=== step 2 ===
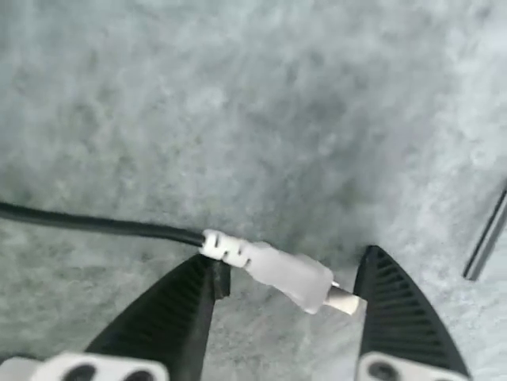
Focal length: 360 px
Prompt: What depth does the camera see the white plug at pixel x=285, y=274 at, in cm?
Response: 11.7

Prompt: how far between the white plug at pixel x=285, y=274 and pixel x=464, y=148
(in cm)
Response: 6.9

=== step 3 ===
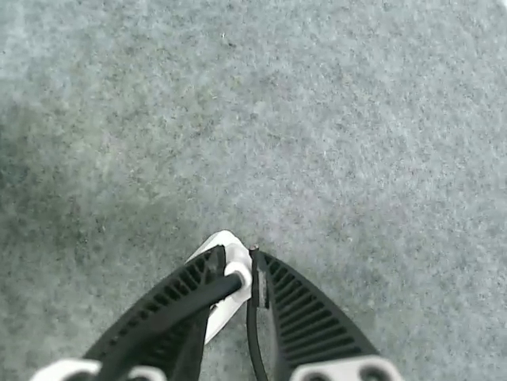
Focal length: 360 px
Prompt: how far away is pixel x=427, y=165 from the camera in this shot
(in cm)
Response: 22.4

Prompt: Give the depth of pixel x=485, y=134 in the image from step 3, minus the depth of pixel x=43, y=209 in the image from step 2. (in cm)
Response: 15.0

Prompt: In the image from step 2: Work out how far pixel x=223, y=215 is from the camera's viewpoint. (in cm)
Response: 10.8

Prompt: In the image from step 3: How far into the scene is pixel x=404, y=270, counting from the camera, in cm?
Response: 20.7

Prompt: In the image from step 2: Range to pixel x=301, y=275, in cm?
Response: 11.8

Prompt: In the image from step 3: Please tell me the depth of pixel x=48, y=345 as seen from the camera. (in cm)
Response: 14.8

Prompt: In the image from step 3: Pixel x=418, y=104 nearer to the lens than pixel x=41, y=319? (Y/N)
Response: N

